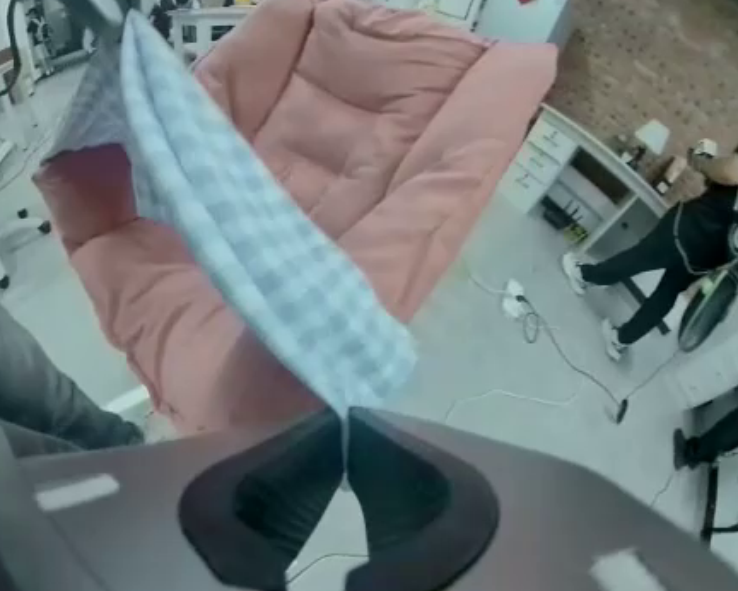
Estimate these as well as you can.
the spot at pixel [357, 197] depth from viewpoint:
0.449 m
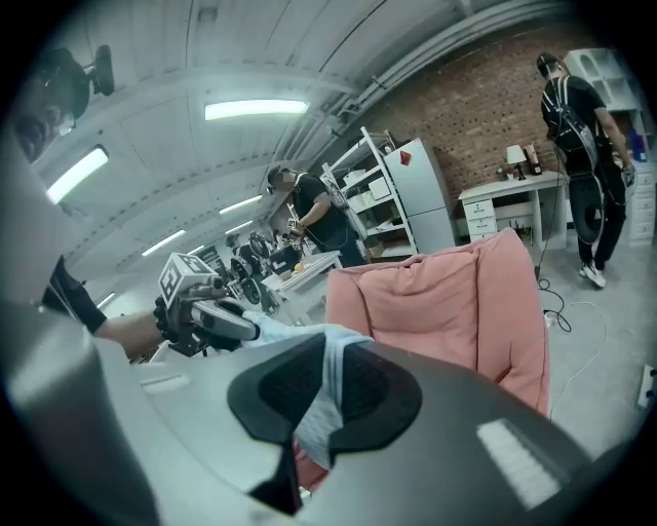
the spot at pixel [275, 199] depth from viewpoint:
4.668 m
